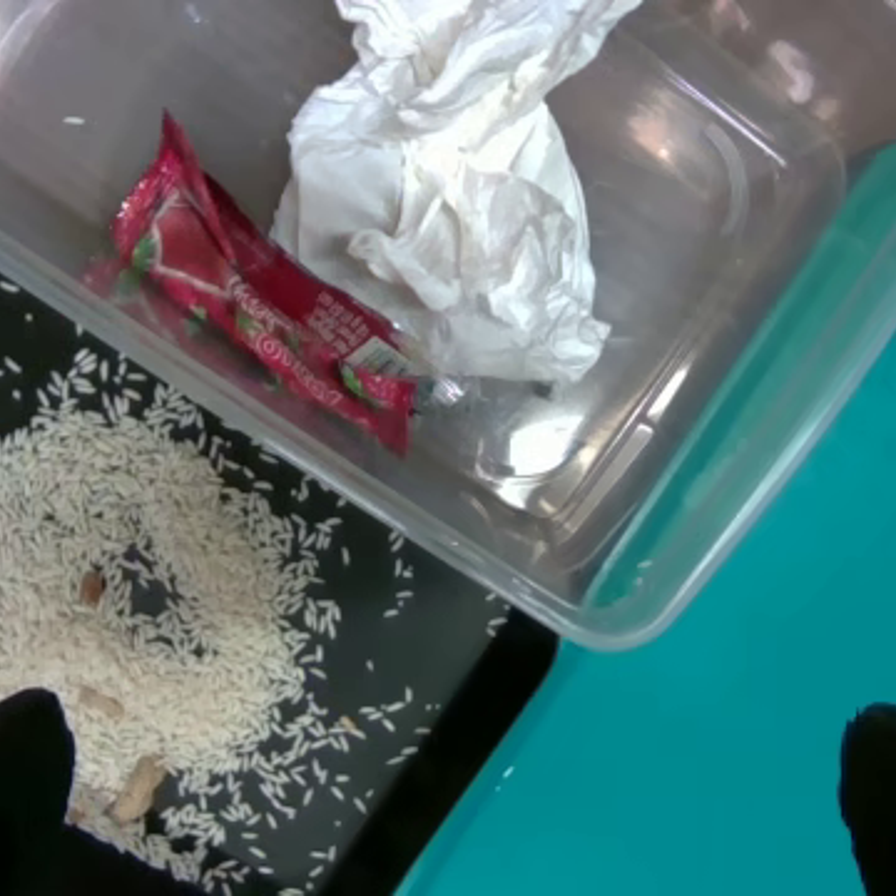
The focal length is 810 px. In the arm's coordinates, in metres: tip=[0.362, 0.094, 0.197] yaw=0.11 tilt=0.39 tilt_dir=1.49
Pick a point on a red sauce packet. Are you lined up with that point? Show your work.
Red sauce packet: pixel (190, 240)
Going straight down, the gripper lands at: (424, 557)
Offset right in the image ≈ -0.071 m
Offset up in the image ≈ 0.086 m
Image right, in the arm's axes = (cos(yaw), sin(yaw)) = (cos(0.11), sin(0.11)) = (0.994, 0.110)
Image up, in the arm's axes = (-sin(yaw), cos(yaw)) = (-0.110, 0.994)
Move = offset right × image right + offset up × image up = -0.071 × (0.994, 0.110) + 0.086 × (-0.110, 0.994) = (-0.080, 0.078) m
New position = tip + move = (0.362, 0.094) + (-0.080, 0.078) = (0.282, 0.172) m
Length of the move = √((-0.080)² + 0.078²) = 0.112 m
Lined up (within 0.02 m)? 0.112 ≥ 0.02, so no
